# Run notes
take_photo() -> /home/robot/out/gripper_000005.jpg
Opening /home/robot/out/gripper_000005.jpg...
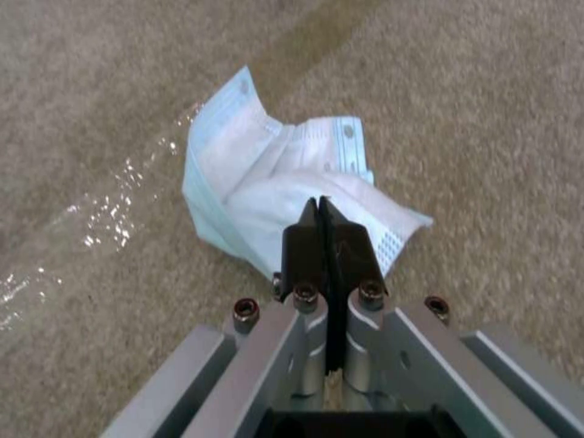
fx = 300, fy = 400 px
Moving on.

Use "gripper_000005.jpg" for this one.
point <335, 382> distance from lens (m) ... 0.13
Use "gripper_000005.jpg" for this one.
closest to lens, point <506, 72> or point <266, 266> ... point <266, 266>
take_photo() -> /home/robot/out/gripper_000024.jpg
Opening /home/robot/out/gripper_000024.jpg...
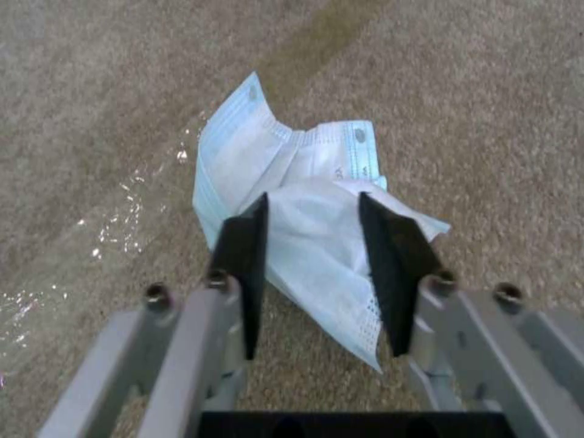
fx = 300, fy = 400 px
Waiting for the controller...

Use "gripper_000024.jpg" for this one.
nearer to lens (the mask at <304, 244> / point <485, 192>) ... mask at <304, 244>
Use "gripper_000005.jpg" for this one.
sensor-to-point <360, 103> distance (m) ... 0.21
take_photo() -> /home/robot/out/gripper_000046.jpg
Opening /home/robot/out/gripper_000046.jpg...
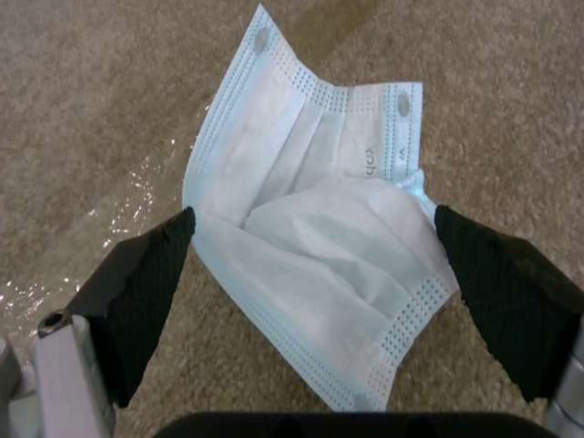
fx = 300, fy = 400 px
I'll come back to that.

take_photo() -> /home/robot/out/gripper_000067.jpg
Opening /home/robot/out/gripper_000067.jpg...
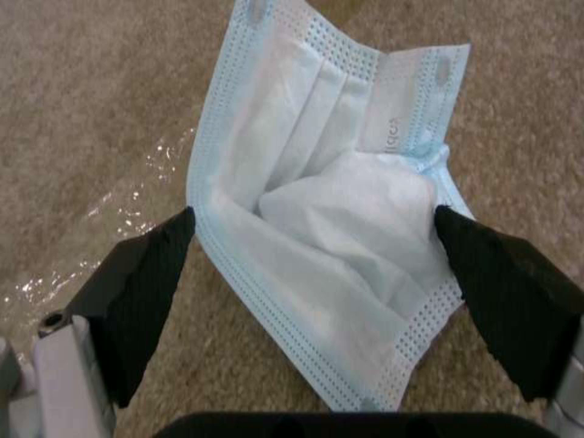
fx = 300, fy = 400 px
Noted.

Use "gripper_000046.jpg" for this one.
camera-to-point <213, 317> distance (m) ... 0.14
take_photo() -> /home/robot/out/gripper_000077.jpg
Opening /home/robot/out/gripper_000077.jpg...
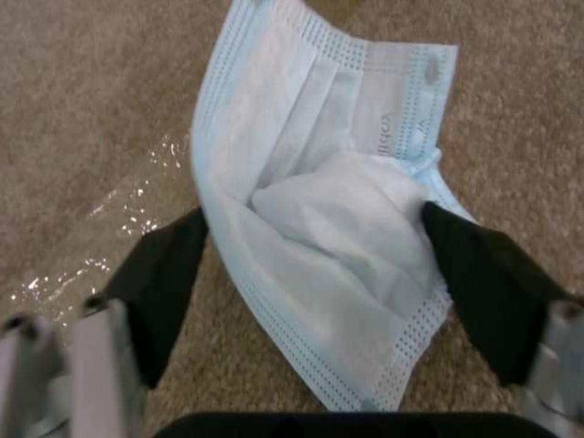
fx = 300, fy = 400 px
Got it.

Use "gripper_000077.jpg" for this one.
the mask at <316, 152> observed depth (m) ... 0.15
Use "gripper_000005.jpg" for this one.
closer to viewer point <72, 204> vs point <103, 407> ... point <103, 407>
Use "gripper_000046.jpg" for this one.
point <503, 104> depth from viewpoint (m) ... 0.18
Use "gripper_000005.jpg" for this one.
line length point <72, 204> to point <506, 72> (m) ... 0.30
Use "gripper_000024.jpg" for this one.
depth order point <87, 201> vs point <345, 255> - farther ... point <87, 201>
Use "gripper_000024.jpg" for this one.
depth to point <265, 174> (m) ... 0.17
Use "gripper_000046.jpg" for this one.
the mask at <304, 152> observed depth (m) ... 0.16
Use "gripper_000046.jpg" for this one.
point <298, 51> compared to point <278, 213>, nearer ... point <278, 213>
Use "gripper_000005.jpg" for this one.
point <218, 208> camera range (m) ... 0.13
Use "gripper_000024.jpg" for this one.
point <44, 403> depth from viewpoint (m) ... 0.13
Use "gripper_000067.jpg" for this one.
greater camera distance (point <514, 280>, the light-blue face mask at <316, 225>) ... light-blue face mask at <316, 225>
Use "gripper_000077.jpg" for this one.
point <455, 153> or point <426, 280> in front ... point <426, 280>
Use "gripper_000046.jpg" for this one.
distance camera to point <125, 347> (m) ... 0.08
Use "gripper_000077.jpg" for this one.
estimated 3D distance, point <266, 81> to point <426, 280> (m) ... 0.10
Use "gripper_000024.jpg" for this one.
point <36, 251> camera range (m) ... 0.16
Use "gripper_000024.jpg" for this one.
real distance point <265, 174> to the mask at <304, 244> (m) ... 0.05
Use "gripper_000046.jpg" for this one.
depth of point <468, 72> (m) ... 0.19
